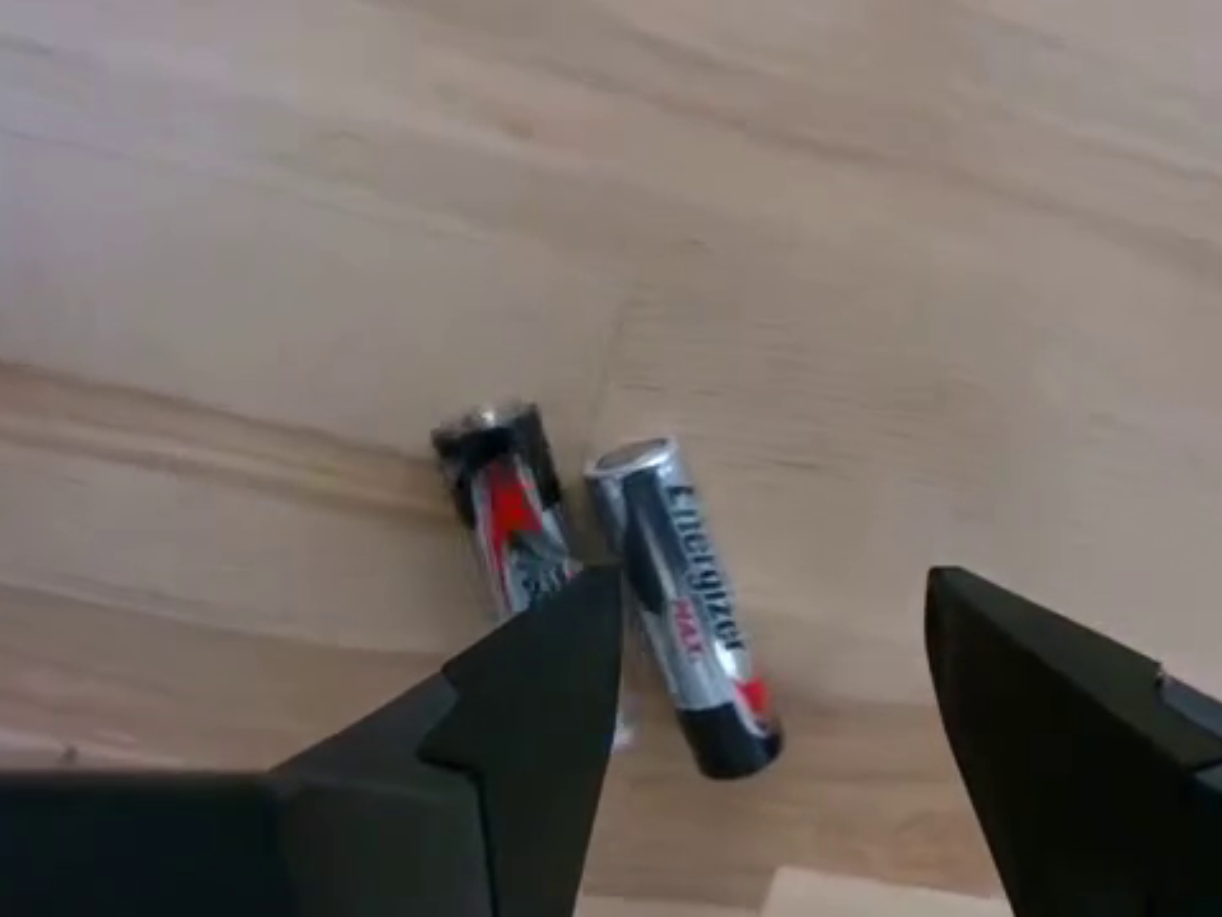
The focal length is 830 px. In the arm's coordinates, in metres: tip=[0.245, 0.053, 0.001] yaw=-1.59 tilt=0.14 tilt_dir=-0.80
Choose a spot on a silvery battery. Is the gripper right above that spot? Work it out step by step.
Silvery battery: pixel (492, 447)
Spot straight below the gripper: (766, 561)
Offset right in the image ≈ -0.038 m
Offset up in the image ≈ 0.021 m
Image right, in the arm's axes = (cos(yaw), sin(yaw)) = (cos(-1.59), sin(-1.59)) = (-0.019, -1.000)
Image up, in the arm's axes = (-sin(yaw), cos(yaw)) = (1.000, -0.019)
Move = offset right × image right + offset up × image up = -0.038 × (-0.019, -1.000) + 0.021 × (1.000, -0.019) = (0.022, 0.038) m
New position = tip + move = (0.245, 0.053) + (0.022, 0.038) = (0.267, 0.091) m
Distance to move = √(0.022² + 0.038²) = 0.044 m
Lined up (within 0.02 m)? 0.044 ≥ 0.02, so no
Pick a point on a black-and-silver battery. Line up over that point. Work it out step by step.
Black-and-silver battery: pixel (645, 497)
Spot straight below the gripper: (766, 561)
Offset right in the image ≈ -0.018 m
Offset up in the image ≈ 0.015 m
Image right, in the arm's axes = (cos(yaw), sin(yaw)) = (cos(-1.59), sin(-1.59)) = (-0.019, -1.000)
Image up, in the arm's axes = (-sin(yaw), cos(yaw)) = (1.000, -0.019)
Move = offset right × image right + offset up × image up = -0.018 × (-0.019, -1.000) + 0.015 × (1.000, -0.019) = (0.015, 0.018) m
New position = tip + move = (0.245, 0.053) + (0.015, 0.018) = (0.260, 0.071) m
Distance to move = √(0.015² + 0.018²) = 0.023 m
Lined up before moving (within 0.02 m)? 0.023 ≥ 0.02, so no
